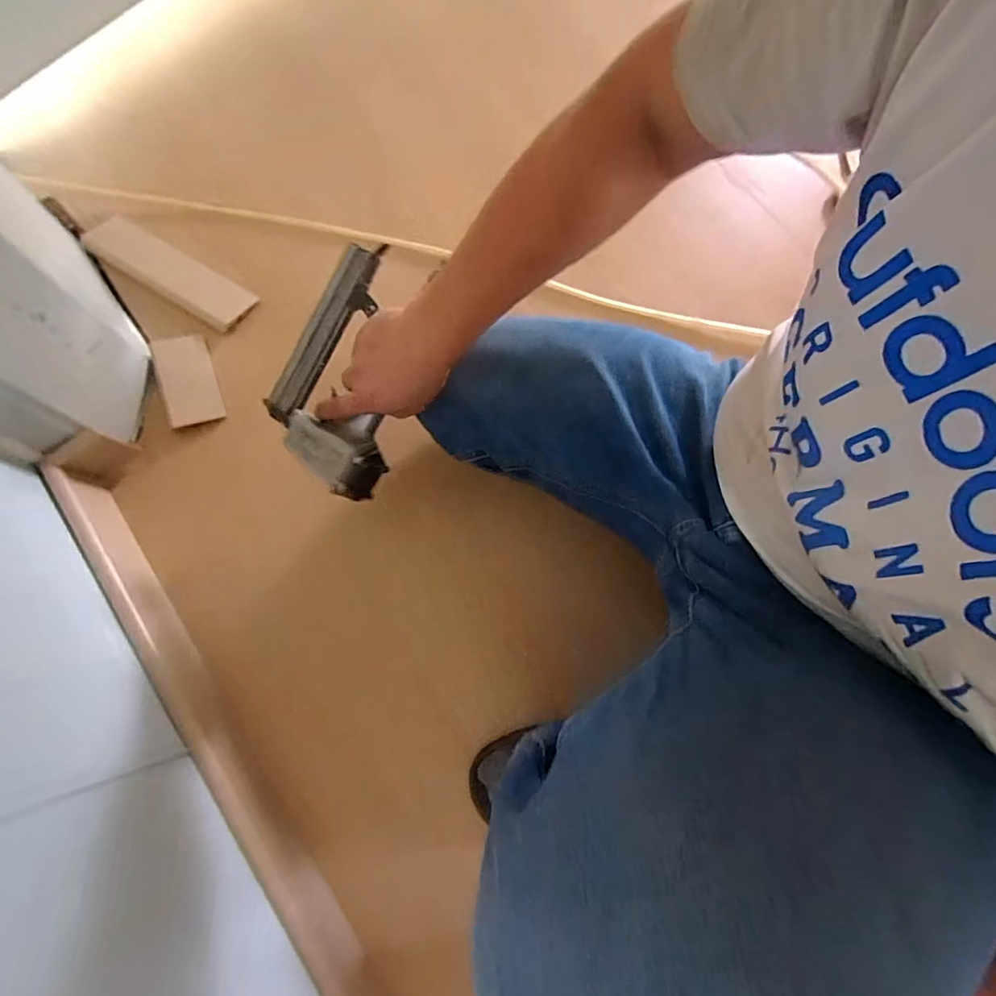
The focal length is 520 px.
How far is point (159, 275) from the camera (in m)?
0.718
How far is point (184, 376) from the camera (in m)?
0.678
